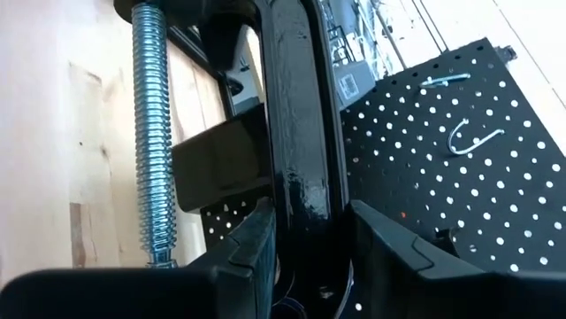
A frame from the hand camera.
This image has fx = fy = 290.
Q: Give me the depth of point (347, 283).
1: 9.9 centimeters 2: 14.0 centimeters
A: 1
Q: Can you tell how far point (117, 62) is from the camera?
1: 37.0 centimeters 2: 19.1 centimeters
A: 1
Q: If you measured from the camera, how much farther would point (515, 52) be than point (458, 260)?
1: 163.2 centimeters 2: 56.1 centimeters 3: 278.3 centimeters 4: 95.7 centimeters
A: 3
